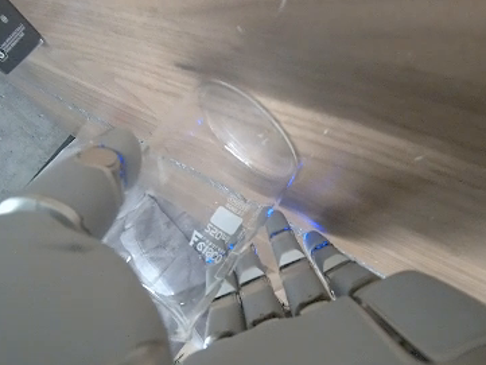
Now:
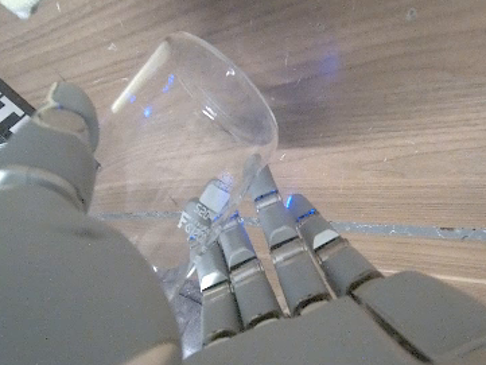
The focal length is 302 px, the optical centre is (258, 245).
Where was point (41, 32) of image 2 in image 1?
out of view
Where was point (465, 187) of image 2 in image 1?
out of view
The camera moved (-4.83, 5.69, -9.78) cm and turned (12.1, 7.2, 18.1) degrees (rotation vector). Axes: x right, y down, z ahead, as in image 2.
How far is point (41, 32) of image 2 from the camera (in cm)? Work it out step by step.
In image 1: out of view, so can't triangulate
Depth by eye ≈ 22.0 cm
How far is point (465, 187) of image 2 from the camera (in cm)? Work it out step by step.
In image 1: out of view, so can't triangulate
Depth by eye ≈ 22.9 cm
